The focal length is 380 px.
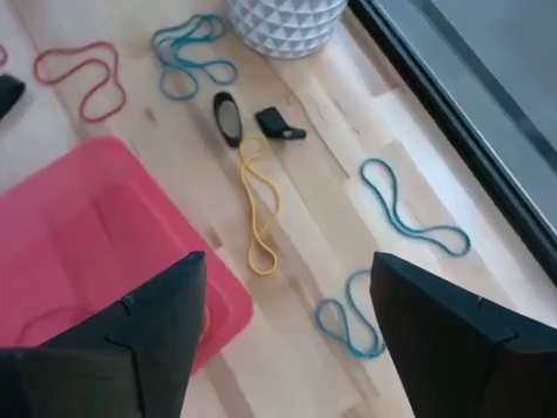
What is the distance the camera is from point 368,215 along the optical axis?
1.243 ft

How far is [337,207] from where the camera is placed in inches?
14.80

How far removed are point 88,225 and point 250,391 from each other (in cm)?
20.0

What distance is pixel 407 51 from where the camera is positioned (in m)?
0.44

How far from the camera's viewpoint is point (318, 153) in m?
0.39

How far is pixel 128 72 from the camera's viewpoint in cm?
38.4

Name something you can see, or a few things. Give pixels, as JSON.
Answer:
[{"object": "yellow band", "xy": [260, 215]}]

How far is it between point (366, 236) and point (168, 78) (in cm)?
25.9

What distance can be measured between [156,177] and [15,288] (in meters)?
0.15

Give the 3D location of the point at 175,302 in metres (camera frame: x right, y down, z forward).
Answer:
(-0.021, 0.019, 0.075)

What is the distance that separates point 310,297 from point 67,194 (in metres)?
0.24

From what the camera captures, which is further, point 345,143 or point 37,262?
point 345,143

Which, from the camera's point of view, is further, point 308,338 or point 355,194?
point 355,194

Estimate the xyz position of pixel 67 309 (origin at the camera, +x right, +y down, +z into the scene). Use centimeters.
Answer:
(-17.5, 8.3, 30.3)

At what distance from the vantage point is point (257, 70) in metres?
0.41

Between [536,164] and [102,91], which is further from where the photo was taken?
[536,164]

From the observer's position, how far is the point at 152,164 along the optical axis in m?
0.36

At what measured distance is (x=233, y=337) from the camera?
31.2 centimetres
